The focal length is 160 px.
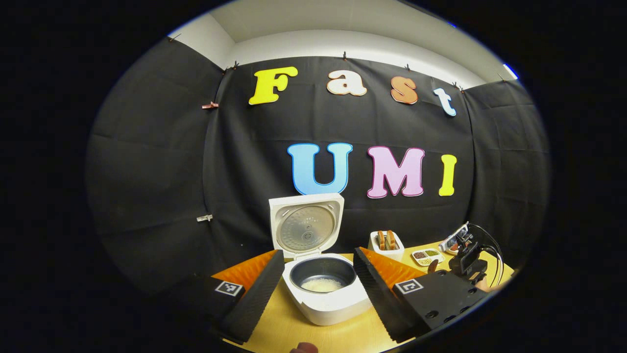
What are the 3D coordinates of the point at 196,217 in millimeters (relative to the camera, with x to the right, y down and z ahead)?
(-638, 236, 652)

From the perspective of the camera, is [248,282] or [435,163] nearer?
[248,282]

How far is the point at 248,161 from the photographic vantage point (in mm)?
792

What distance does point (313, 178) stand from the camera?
0.795 meters

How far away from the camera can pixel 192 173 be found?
0.654 metres

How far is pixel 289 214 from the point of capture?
42.9 centimetres

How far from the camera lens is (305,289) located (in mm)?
318

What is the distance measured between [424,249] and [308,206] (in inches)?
28.84

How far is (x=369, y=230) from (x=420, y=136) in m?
0.695

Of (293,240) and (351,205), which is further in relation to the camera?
(351,205)

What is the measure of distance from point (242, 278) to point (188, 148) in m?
0.851

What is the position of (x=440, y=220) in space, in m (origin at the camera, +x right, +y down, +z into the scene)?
(0.851, 0.320, 0.768)

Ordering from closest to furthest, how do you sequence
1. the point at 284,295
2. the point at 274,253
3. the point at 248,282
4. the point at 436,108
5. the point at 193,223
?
1. the point at 248,282
2. the point at 274,253
3. the point at 284,295
4. the point at 193,223
5. the point at 436,108

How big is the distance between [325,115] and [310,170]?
0.345 meters

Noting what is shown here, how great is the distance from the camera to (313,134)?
78.1cm

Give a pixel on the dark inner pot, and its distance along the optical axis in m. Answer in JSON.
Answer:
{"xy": [323, 274], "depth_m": 0.484}

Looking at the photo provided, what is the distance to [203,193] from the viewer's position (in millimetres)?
728

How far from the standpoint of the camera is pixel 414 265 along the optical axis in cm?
50.1
